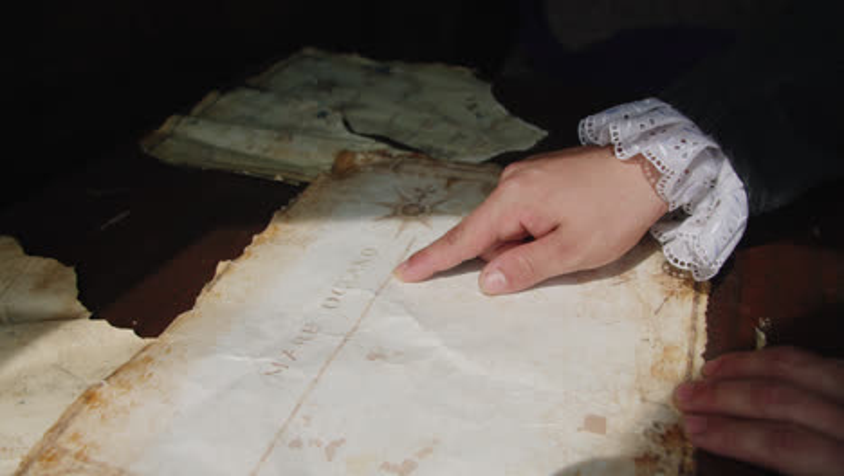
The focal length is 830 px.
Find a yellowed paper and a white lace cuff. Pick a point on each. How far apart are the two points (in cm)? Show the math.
Yellowed paper: pixel (341, 118), depth ≈ 65.6 cm
White lace cuff: pixel (678, 181), depth ≈ 46.7 cm
Gap across the image ≈ 21.8 cm
Depth gap = 65.6 - 46.7 = 18.9 cm
Distance = sqrt(gap across the image^2 + depth gap^2) = sqrt(21.8^2 + 18.9^2) = 28.9 cm
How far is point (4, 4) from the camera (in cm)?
55.3
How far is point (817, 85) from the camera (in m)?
0.468
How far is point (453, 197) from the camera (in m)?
0.534
